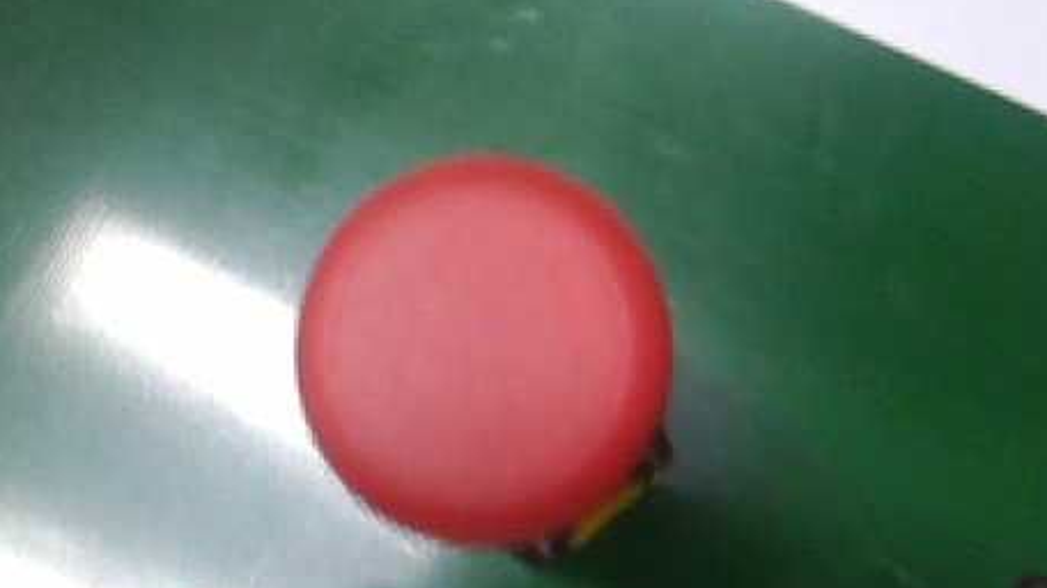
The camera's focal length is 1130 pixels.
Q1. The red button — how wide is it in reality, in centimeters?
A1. 2.8 cm

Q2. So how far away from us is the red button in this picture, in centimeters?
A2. 8.5 cm

